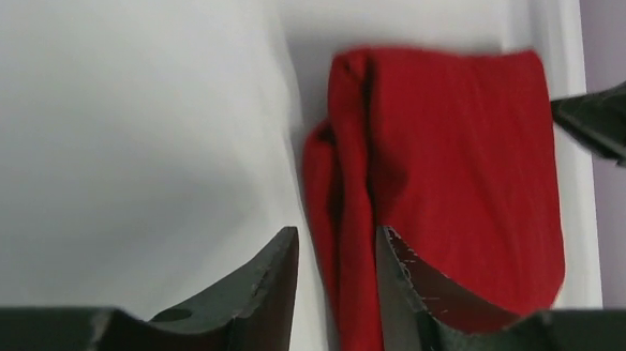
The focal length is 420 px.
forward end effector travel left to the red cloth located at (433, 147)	2.5 in
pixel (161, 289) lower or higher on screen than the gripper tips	lower
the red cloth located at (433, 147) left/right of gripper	right
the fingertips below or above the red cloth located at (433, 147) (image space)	below
